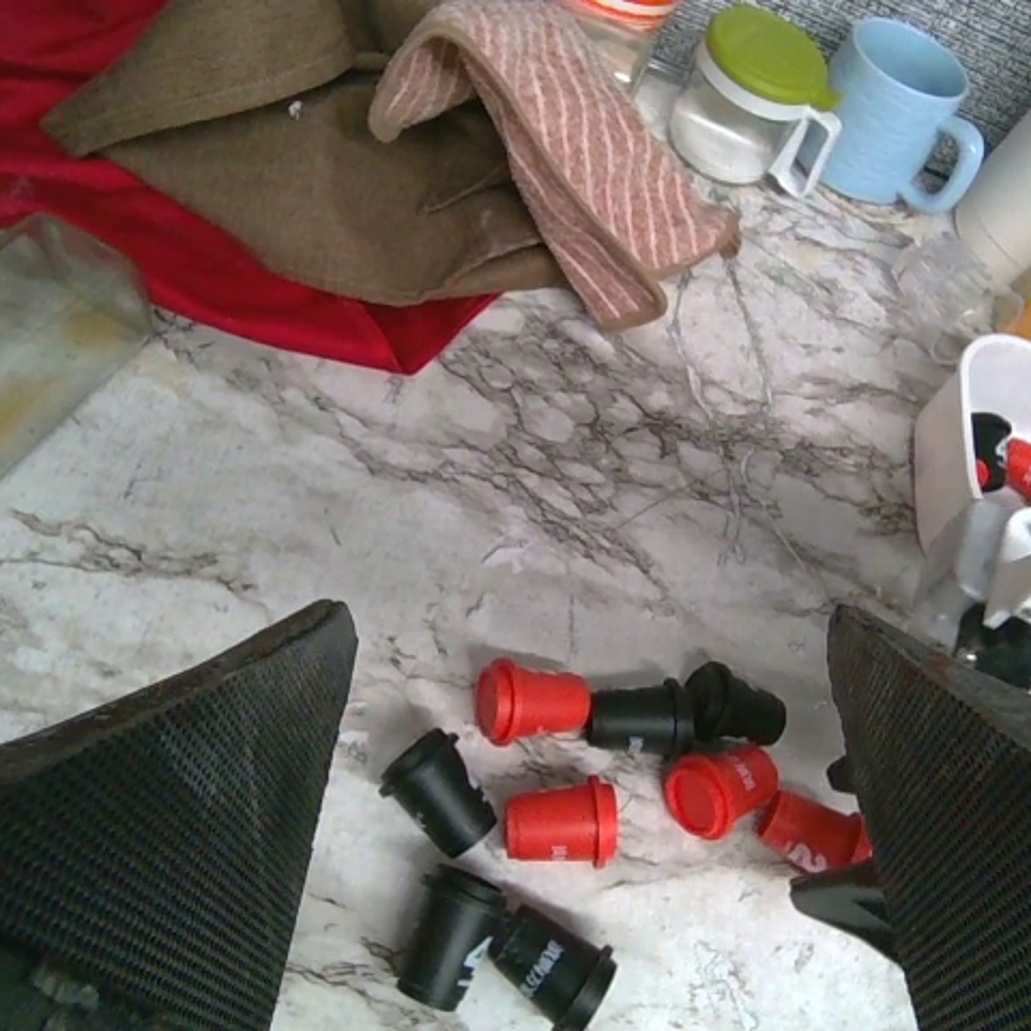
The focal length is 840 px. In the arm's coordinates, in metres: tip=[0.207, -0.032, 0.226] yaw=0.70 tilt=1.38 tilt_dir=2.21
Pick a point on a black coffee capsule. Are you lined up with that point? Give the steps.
Black coffee capsule: at (428, 778)
Going straight down, the gripper lands at: (419, 802)
Error right in the picture ≈ 0.002 m
Error up in the picture ≈ 0.009 m
Picture right, in the arm's axes = (cos(yaw), sin(yaw)) = (cos(0.70), sin(0.70)) = (0.765, 0.644)
Picture up, in the arm's axes = (-sin(yaw), cos(yaw)) = (-0.644, 0.765)
Move = error right × picture right + error up × picture up = 0.002 × (0.765, 0.644) + 0.009 × (-0.644, 0.765) = (-0.004, 0.008) m
Target = tip + move = (0.207, -0.032) + (-0.004, 0.008) = (0.203, -0.024) m
Distance to move = √((-0.004)² + 0.008²) = 0.009 m
Lined up (within 0.02 m)? 0.009 < 0.02, so yes
